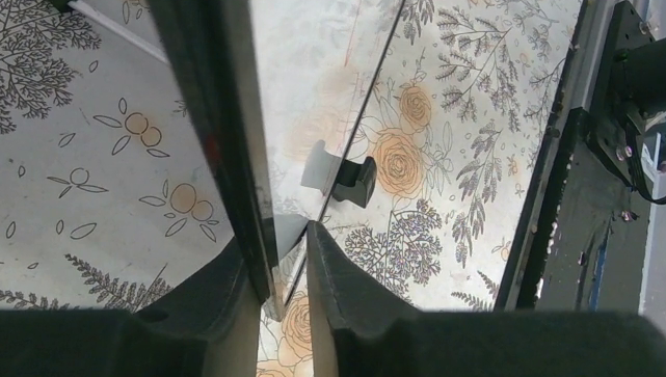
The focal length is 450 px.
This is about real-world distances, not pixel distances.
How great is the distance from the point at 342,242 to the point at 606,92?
0.32 metres

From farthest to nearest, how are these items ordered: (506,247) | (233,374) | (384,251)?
(506,247)
(384,251)
(233,374)

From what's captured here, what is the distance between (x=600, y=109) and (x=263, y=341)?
35.5 cm

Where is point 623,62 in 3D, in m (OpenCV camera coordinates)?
(0.264, -0.115, 0.425)

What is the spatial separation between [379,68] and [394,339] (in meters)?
0.24

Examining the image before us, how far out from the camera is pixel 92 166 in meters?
0.17

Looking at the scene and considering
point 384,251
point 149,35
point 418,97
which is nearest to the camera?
point 149,35

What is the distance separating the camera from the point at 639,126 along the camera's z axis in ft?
1.40

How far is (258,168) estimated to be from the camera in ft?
0.23

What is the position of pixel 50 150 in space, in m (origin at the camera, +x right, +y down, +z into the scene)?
(-0.106, -0.014, 0.157)

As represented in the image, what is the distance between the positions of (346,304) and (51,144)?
138 mm

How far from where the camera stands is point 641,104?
0.42m

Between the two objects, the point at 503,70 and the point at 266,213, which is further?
the point at 503,70

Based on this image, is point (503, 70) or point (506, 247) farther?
point (503, 70)

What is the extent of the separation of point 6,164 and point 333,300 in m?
0.14

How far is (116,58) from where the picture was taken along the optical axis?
0.18 metres

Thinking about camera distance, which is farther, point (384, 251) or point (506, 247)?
point (506, 247)

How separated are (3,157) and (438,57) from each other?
0.25 meters

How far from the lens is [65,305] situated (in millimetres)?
153

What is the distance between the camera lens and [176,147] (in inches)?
7.31

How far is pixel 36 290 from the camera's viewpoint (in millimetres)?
149

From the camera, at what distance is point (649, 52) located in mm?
408

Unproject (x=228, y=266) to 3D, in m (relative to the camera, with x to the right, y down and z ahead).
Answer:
(-0.024, 0.017, 0.099)
